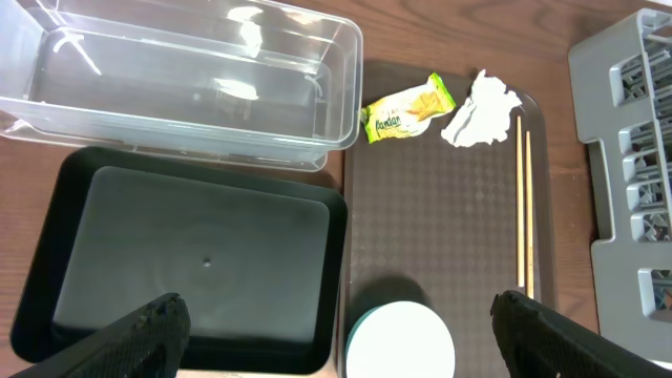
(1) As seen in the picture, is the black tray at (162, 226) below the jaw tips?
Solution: No.
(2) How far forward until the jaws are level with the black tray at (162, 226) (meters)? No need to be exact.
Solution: Estimated 0.22 m.
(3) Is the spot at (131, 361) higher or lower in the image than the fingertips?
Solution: The spot at (131, 361) is lower in the image.
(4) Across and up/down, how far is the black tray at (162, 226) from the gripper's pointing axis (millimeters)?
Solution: Go 181 mm left and 115 mm down.
